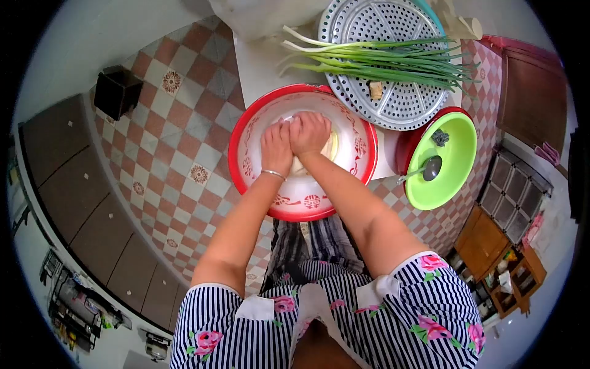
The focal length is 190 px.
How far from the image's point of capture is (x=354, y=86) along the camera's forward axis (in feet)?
1.09

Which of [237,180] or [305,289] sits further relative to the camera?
[237,180]

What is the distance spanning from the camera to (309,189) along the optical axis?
57.5cm

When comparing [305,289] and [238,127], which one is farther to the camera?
[238,127]

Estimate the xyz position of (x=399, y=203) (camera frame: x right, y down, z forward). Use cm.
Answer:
(85.0, 23.9, 136.2)

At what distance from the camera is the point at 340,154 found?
21.06 inches

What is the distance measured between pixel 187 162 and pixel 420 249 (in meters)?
1.19

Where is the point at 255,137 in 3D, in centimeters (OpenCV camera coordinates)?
(-10.6, -9.9, 48.6)

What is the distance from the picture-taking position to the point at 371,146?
433mm

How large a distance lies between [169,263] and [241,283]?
173.4cm

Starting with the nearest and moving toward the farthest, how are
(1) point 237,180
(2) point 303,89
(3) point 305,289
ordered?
1. (3) point 305,289
2. (2) point 303,89
3. (1) point 237,180

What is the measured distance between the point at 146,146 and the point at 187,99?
45.8 cm

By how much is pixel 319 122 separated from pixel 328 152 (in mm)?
94

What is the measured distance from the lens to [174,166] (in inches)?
40.47

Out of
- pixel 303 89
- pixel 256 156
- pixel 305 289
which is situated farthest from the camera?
pixel 256 156

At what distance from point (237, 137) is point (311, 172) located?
18.1cm

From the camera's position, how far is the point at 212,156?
103.5 centimetres

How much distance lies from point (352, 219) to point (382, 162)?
33.9 cm

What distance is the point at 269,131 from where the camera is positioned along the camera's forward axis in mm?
445

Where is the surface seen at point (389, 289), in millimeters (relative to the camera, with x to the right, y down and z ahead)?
(123, 151, 191)

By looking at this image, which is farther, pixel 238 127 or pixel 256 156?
pixel 256 156

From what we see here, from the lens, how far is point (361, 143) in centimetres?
46.5

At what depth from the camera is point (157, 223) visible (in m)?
1.21
